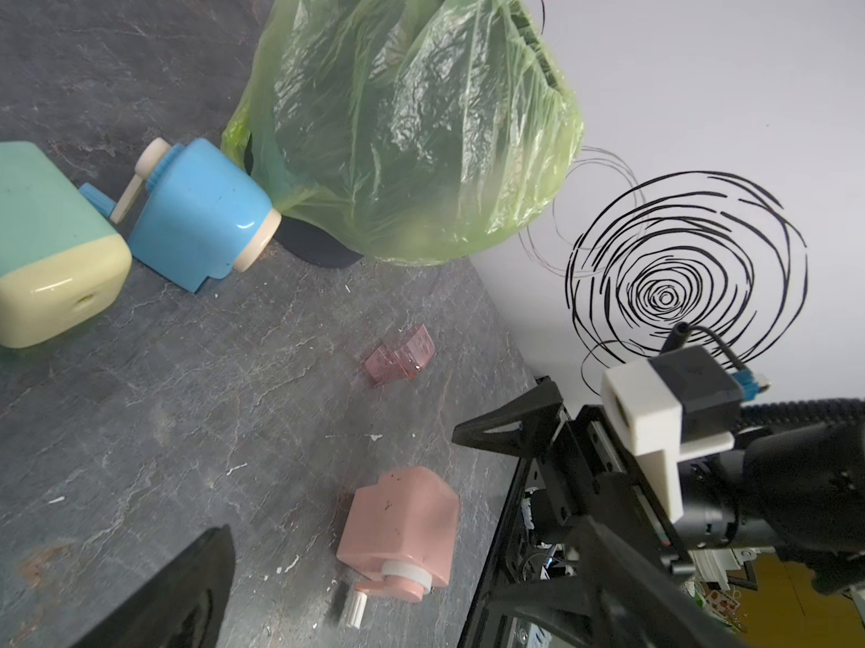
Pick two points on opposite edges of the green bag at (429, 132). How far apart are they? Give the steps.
True size ~ 27.5 cm
Endpoints: (224, 132), (582, 132)
Size in the image = 582 - 224 = 358 px
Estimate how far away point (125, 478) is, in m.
0.208
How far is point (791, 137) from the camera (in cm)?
47.9
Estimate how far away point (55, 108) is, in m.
0.250
